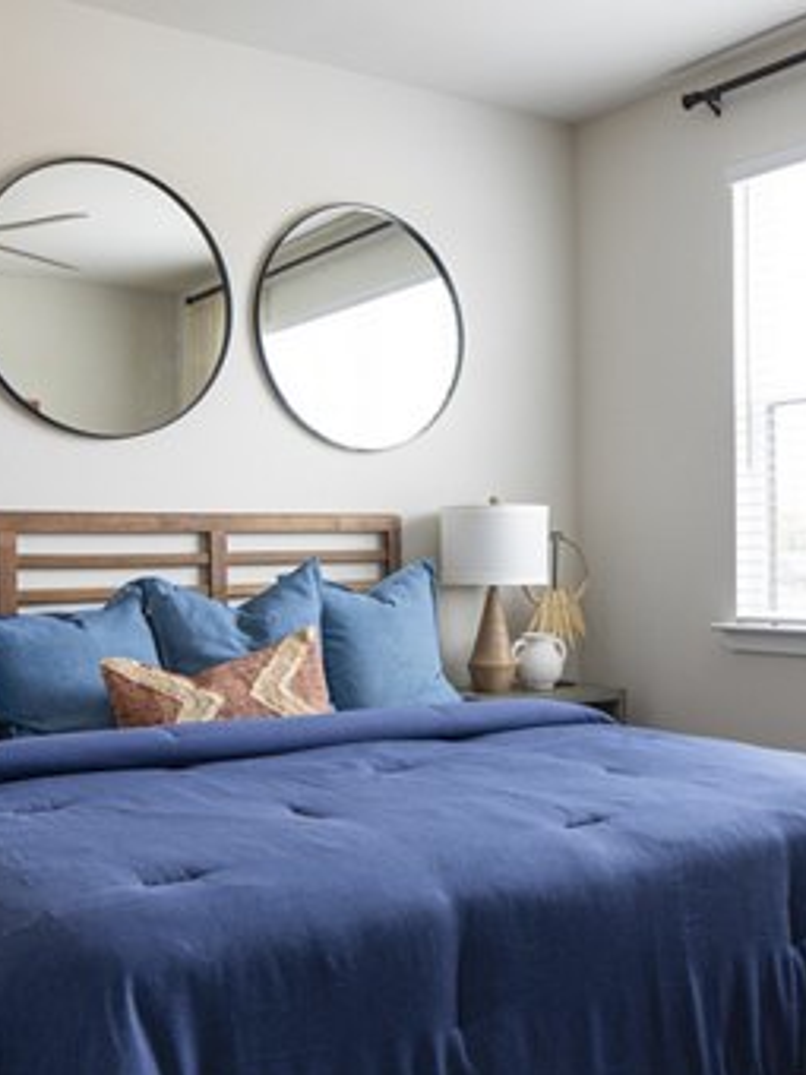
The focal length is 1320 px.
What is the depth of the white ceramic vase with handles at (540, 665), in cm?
409.8
